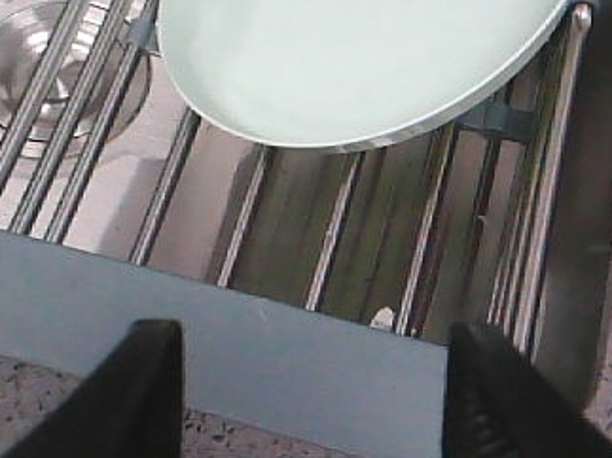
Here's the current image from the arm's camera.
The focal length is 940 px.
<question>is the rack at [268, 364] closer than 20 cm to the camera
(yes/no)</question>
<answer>No.</answer>
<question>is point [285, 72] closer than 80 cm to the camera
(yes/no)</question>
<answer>Yes.</answer>
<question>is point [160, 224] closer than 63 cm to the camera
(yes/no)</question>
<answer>Yes.</answer>
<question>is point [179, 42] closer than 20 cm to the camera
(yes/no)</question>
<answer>No.</answer>
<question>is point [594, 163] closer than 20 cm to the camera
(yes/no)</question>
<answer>No.</answer>
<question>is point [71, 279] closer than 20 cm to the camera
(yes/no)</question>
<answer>No.</answer>
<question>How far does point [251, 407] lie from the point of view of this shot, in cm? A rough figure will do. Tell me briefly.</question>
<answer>Around 25 cm.</answer>
